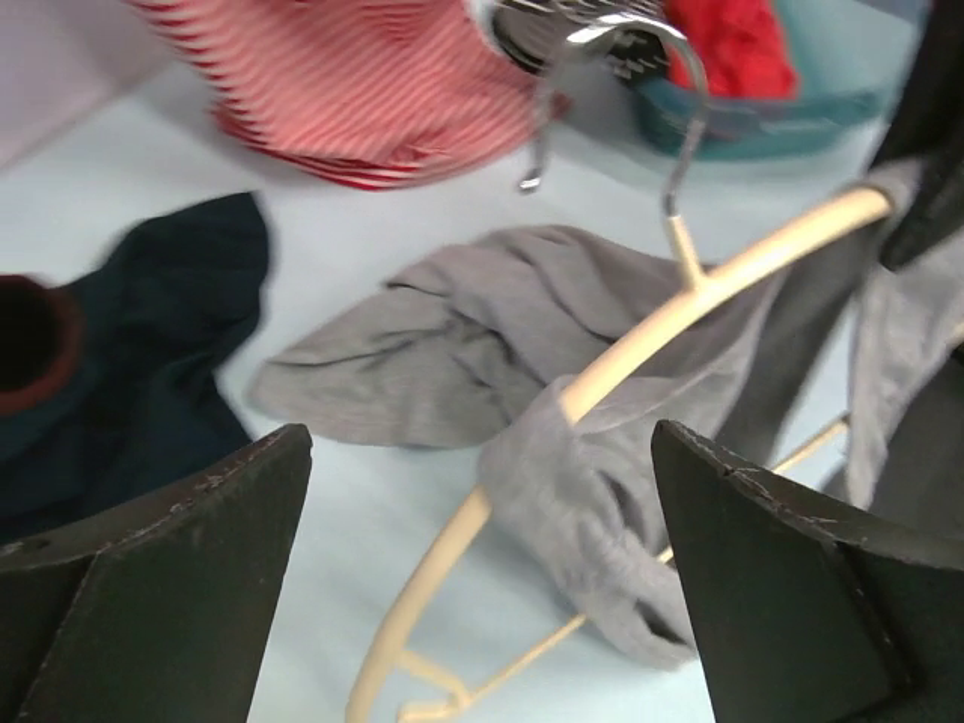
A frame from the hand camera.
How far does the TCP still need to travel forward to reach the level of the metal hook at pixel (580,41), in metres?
approximately 0.369m
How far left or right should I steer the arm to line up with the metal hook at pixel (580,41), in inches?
right: 2.8in
